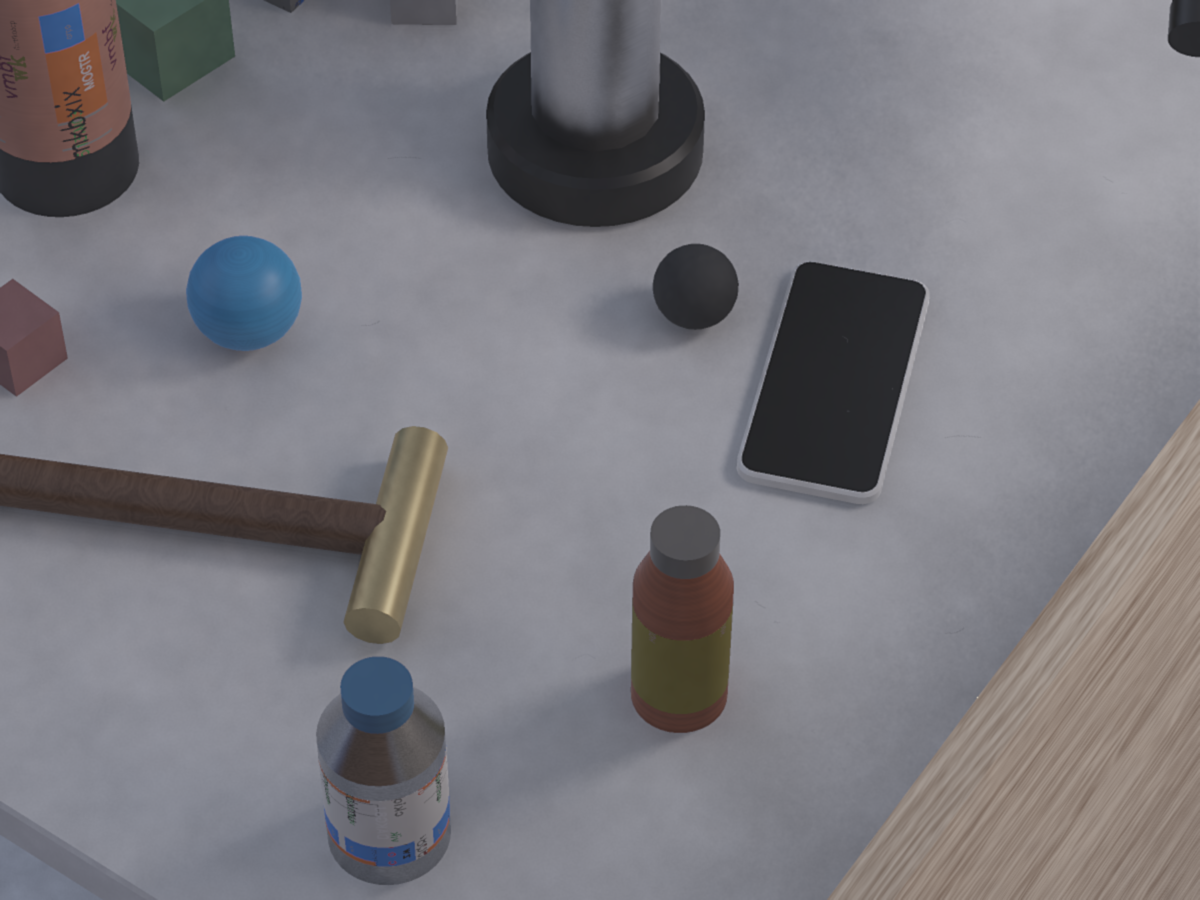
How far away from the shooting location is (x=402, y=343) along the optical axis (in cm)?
156.4

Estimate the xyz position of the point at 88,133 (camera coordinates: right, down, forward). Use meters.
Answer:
(-0.258, -0.159, 1.582)

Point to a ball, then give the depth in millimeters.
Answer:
(244, 293), 1519 millimeters

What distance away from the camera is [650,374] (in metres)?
1.552

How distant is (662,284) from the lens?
1.547 meters

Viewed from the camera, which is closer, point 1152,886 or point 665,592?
point 665,592

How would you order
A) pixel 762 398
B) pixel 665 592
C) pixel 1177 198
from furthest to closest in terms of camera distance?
pixel 1177 198
pixel 762 398
pixel 665 592

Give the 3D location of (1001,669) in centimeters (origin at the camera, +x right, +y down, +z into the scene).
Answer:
(15.5, 8.5, 121.5)

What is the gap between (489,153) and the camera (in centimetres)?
163.1

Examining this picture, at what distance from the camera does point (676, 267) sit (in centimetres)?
154.3

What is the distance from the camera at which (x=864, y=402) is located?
1.529 meters

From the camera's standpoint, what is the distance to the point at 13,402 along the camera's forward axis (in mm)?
1538

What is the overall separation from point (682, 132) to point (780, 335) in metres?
0.128

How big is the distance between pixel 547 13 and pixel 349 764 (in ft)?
1.405

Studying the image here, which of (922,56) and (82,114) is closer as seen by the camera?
(82,114)

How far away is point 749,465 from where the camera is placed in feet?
4.933

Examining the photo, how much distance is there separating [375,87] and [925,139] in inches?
11.59

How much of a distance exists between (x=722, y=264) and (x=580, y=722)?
0.260 meters
